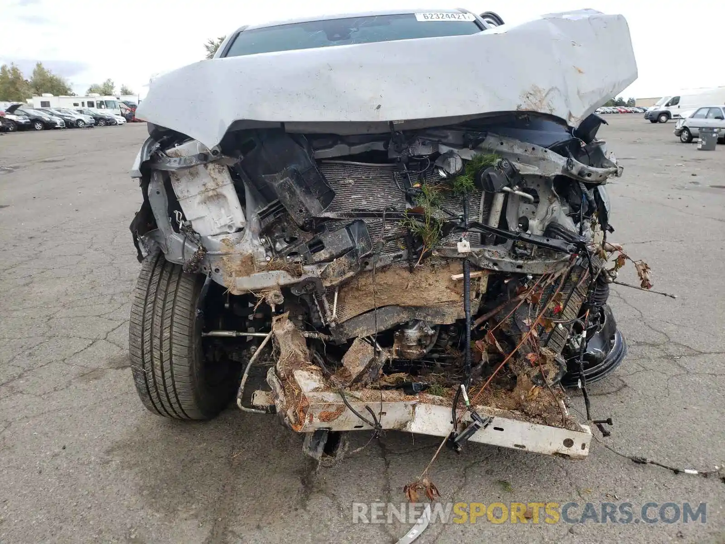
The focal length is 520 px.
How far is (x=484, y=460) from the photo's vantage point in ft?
8.17

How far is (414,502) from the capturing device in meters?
2.22

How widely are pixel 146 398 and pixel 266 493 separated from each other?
0.76 metres

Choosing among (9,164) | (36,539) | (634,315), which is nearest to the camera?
(36,539)

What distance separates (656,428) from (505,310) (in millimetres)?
1045

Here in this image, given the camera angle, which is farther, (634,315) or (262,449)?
(634,315)

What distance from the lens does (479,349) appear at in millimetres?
2436

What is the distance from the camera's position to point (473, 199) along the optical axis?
244 cm

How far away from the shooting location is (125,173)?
1206cm

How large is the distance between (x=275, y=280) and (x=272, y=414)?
0.82 metres

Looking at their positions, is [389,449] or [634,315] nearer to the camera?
[389,449]

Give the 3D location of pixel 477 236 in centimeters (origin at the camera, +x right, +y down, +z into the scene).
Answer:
(54, -17, 247)

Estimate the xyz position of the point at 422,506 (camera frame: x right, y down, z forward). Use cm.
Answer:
(26, 99, 222)

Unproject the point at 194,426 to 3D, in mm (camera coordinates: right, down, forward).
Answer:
(-896, 821, 2785)

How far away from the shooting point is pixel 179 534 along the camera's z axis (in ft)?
6.81

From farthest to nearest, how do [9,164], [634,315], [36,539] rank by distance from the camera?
1. [9,164]
2. [634,315]
3. [36,539]

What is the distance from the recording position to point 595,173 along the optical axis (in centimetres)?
237

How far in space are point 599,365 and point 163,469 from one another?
2.38 m

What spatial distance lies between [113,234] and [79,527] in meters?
5.00

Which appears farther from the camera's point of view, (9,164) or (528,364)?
(9,164)

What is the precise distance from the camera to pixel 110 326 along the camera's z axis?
394 centimetres

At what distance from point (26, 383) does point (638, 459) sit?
11.2 ft

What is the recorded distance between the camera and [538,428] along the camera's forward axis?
2.11 meters
